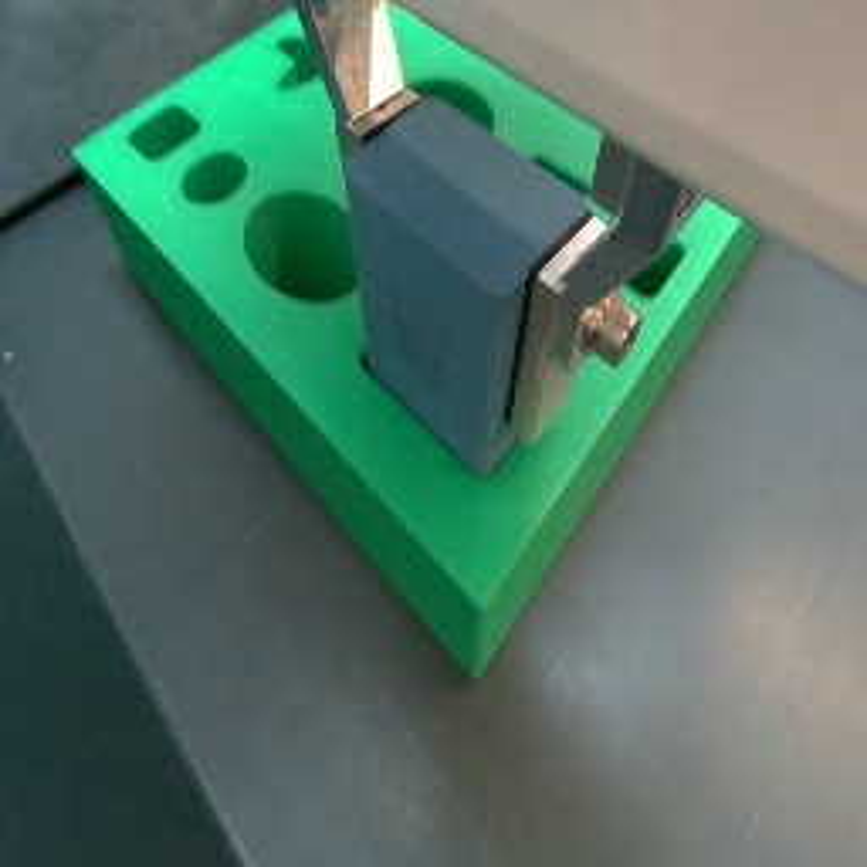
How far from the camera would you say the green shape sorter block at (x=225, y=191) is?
I'd say 9.3 in.
